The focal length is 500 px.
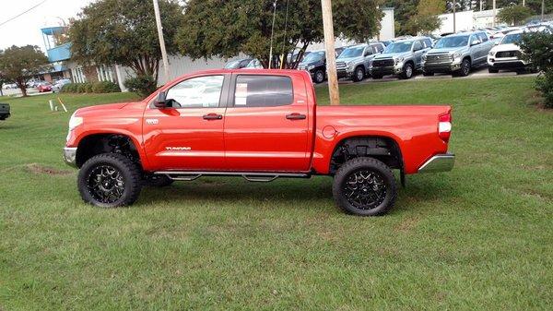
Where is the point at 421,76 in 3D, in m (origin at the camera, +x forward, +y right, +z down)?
(22.89, 6.70, -3.66)

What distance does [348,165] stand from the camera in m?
5.68

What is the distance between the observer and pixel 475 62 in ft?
67.6

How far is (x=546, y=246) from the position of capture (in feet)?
14.7

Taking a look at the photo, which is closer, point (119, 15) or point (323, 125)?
point (323, 125)

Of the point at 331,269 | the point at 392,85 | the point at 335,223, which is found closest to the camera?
the point at 331,269

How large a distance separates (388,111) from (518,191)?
85.7 inches

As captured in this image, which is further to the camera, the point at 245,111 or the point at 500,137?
the point at 500,137

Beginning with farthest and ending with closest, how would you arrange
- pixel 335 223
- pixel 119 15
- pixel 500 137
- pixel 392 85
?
pixel 119 15, pixel 392 85, pixel 500 137, pixel 335 223

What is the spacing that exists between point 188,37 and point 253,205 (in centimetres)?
1537

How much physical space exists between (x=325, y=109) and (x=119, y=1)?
82.2 feet

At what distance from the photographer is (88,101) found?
34.8m

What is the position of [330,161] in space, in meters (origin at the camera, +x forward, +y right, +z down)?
(5.82, 0.63, 0.06)

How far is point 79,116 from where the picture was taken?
629 cm

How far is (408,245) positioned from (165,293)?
228 cm

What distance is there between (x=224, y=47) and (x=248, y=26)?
1481 millimetres

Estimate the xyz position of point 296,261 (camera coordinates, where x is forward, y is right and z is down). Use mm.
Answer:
(4422, 177, 946)

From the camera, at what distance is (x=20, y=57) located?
151ft

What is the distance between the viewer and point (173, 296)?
3836mm

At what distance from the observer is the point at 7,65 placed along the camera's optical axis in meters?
45.6

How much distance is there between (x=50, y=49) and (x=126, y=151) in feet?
177

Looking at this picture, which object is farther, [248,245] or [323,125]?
[323,125]

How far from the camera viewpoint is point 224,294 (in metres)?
3.85
